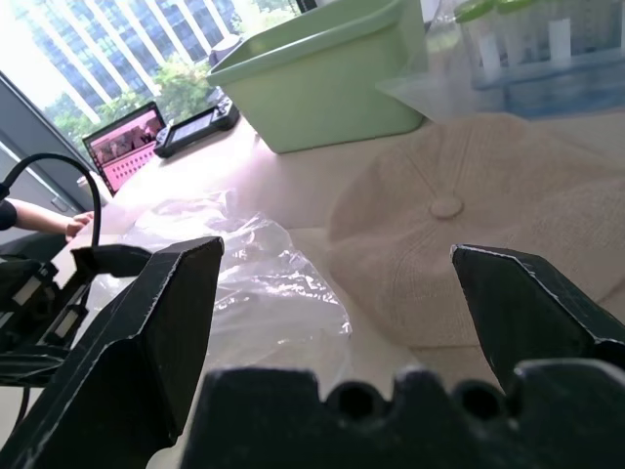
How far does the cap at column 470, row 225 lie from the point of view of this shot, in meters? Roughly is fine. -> 0.22 metres.
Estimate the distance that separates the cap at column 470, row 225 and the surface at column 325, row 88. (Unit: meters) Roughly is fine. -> 0.21 metres.
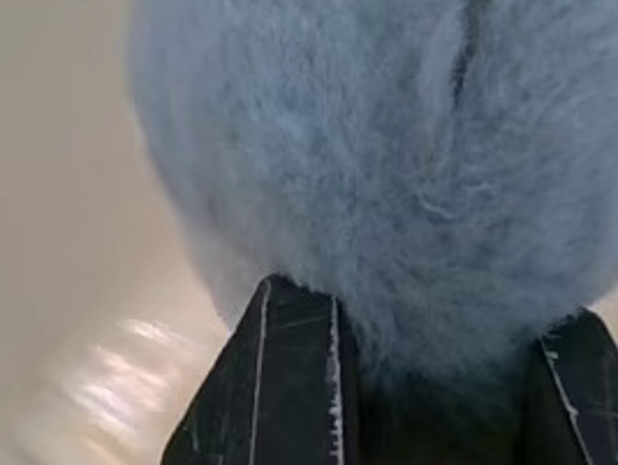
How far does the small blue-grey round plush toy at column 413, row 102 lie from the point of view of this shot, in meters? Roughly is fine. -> 0.08 metres.
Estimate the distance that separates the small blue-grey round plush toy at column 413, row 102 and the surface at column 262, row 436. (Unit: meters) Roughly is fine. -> 0.03 metres.
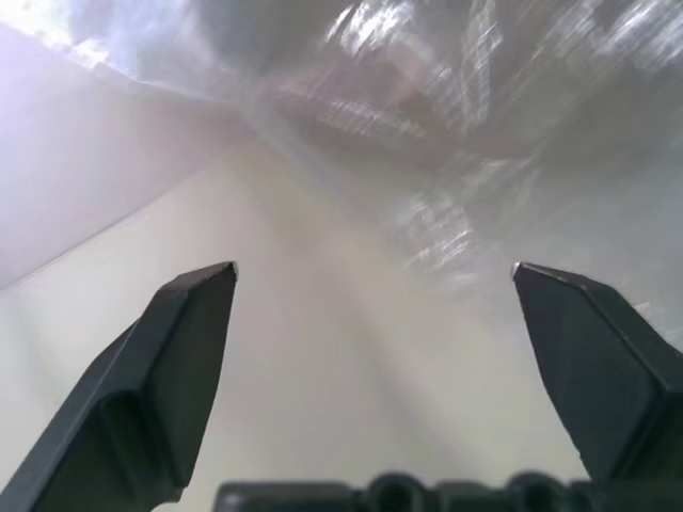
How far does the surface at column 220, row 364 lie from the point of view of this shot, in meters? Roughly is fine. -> 0.09 metres.
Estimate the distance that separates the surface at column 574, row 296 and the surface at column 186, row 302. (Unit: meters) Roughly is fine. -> 0.07 metres.
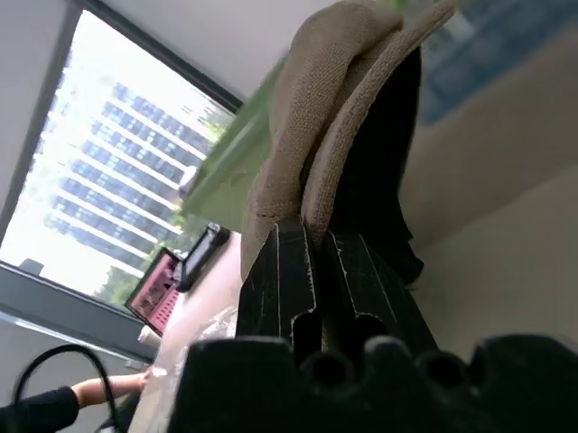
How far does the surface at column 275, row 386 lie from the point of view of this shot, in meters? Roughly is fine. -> 0.05 metres.
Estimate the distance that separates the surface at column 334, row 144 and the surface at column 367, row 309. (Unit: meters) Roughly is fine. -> 0.05 metres.
